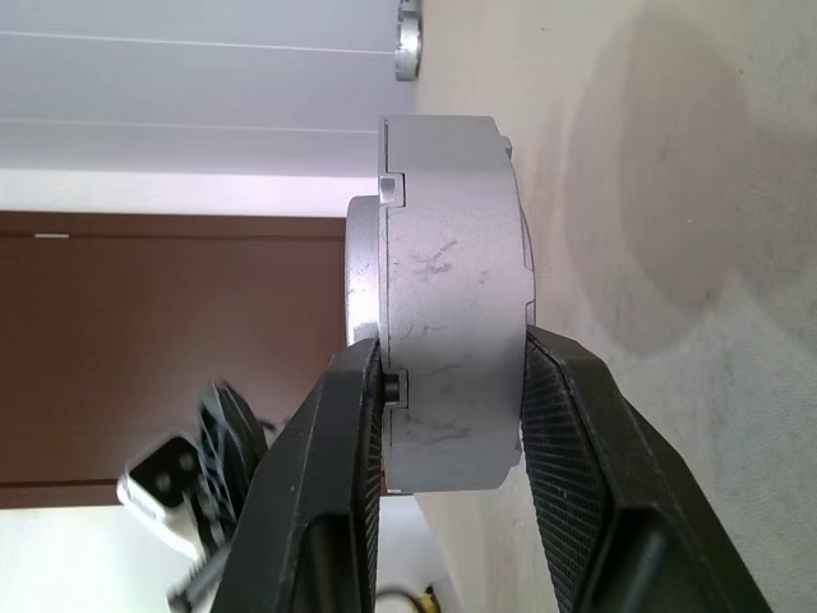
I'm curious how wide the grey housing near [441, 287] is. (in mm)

37 mm

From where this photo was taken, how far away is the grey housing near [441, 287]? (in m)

0.089 m

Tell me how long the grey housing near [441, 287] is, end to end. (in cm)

8.4 cm

